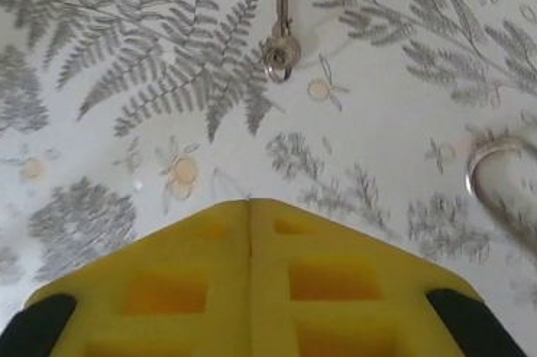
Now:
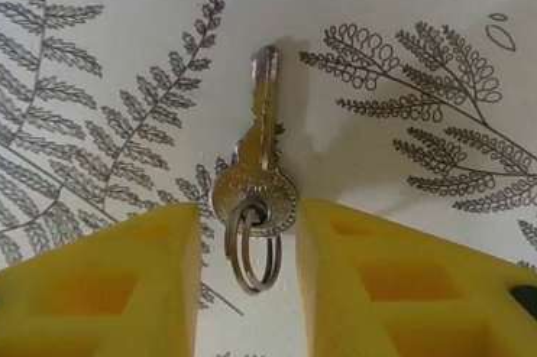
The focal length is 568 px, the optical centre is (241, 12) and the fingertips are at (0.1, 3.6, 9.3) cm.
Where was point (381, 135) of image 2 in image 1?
[333, 16]
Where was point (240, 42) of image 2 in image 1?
out of view
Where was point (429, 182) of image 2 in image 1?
[357, 34]
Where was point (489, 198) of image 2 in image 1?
[386, 38]
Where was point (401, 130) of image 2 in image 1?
[341, 12]
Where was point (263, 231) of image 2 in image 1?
[283, 66]
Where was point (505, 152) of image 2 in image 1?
[388, 15]
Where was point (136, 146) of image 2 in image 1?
[234, 38]
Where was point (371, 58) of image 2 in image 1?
out of view
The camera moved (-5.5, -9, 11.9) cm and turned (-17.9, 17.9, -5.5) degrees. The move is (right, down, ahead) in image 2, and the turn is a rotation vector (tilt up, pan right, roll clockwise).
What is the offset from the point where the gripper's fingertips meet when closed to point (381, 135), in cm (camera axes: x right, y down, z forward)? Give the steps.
Same point in image 1: (333, 16)
Lens distortion: small
Corrected for the turn = (333, 16) rotated by (17.9, -17.9, 5.5) degrees = (161, -168)
Shift in y = -168 - 135 = -303 px
Pixels from centre = -168 - 12 = -180 px
Depth = (focal length · move down - pixels from centre · move ahead) / shift = (568 · (-9) - (-180) · 11.9) / (-303) = (-5112 - (-2142)) / (-303) = -2970 / (-303) = 9.8 cm
Right of the camera = (x - centre x) · depth / focal length = (381 - 241) · 9.8 / 568 = 2.4 cm
Down from the camera = (y - centre y) · depth / focal length = (135 - 12) · 9.8 / 568 = 2.1 cm
Offset = (right, down, depth) - fingertips = (2.4, 2.1, 9.8) - (0.1, 3.6, 9.3) = (2.3, -1.5, 0.5) cm
Between the fingers? maybe
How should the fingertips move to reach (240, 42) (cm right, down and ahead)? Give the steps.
Same point in image 1: out of view, so can't triangulate
Depth ≈ 9.6 cm
Right of the camera = (x - centre x) · depth / focal length = (240 - 241) · 9.6 / 568 = 0.0 cm
Down from the camera = (y - centre y) · depth / focal length = (42 - 12) · 9.6 / 568 = 0.5 cm
Offset = (right, down, depth) - fingertips = (0.0, 0.5, 9.6) - (0.1, 3.6, 9.3) = (-0.1, -3.1, 0.3) cm
Between the fingers? no
